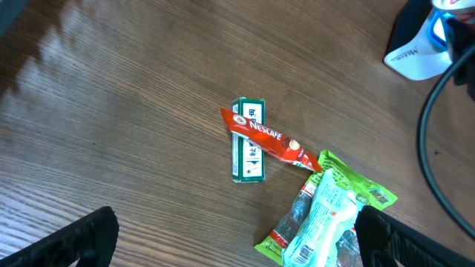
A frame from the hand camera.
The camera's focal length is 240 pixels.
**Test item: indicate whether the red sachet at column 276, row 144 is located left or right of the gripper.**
That's right.

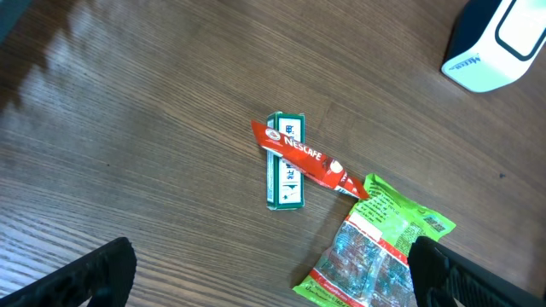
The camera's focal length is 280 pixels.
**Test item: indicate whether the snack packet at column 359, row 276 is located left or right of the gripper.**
That's right.

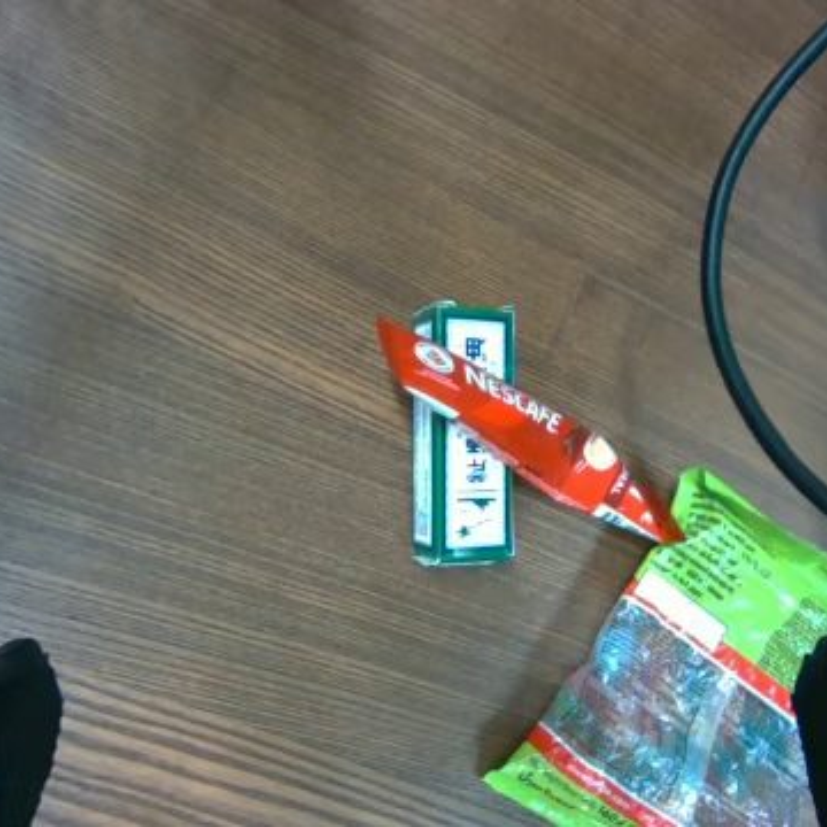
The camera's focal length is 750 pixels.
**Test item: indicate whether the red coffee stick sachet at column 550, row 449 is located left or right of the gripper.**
That's right.

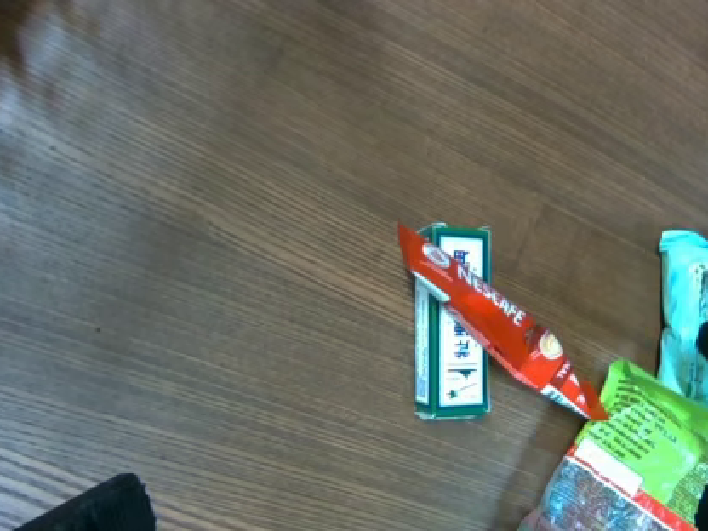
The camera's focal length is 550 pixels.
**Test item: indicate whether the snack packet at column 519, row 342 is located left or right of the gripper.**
That's right.

